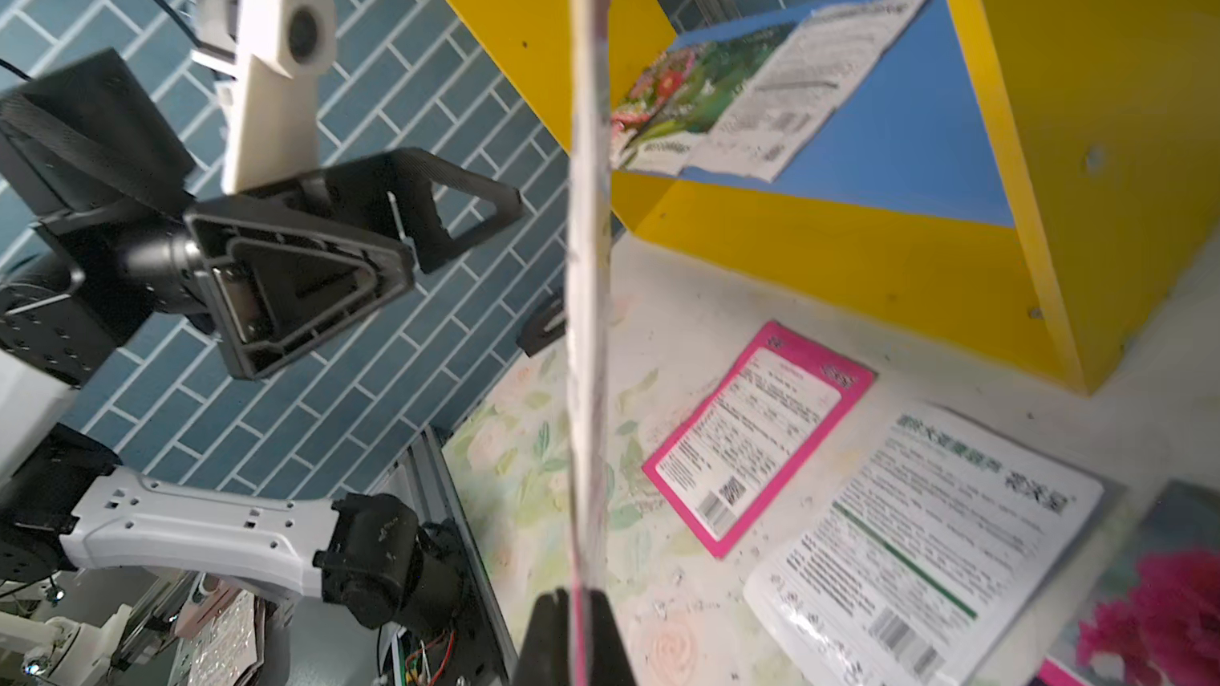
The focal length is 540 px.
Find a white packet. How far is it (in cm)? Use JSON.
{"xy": [890, 596], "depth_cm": 31.3}
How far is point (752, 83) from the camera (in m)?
0.47
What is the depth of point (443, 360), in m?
0.80
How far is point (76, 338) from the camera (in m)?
0.30
